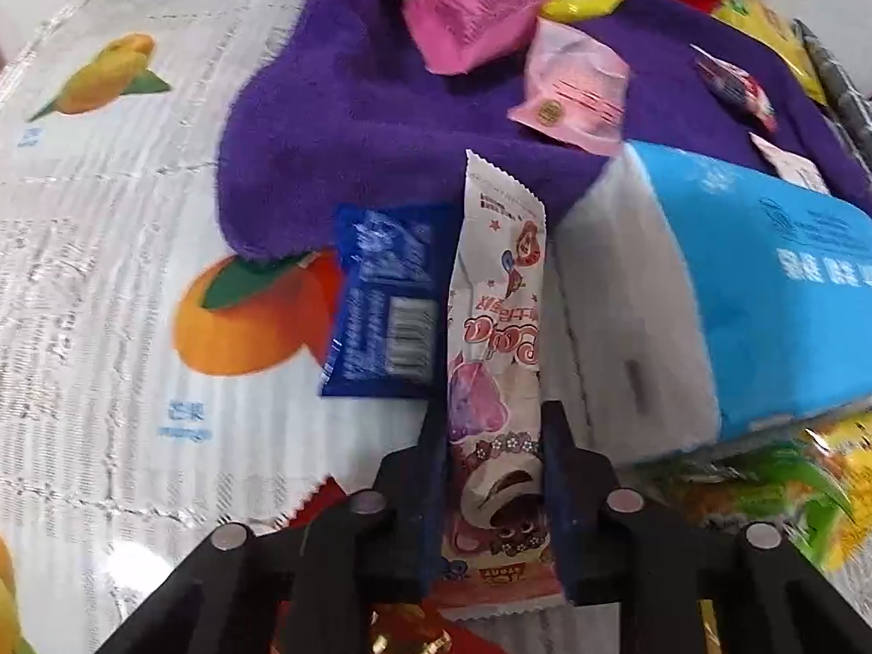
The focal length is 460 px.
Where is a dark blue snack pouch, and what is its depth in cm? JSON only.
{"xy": [395, 253], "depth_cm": 12.7}
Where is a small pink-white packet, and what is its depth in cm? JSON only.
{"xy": [577, 77], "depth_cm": 17.8}
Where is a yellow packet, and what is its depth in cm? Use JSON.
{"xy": [735, 10], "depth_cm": 30.3}
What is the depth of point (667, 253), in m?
0.108
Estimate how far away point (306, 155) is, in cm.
11.7
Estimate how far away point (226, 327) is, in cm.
12.1
